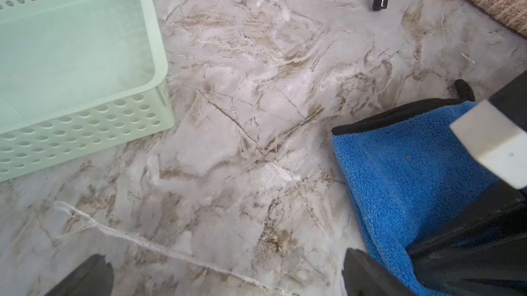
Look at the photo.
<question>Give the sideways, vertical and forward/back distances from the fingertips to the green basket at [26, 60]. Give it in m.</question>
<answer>left by 0.25, then up by 0.02, then forward by 0.24</answer>
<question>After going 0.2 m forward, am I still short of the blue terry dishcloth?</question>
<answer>No.</answer>
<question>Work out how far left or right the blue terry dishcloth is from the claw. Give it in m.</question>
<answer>right by 0.16</answer>
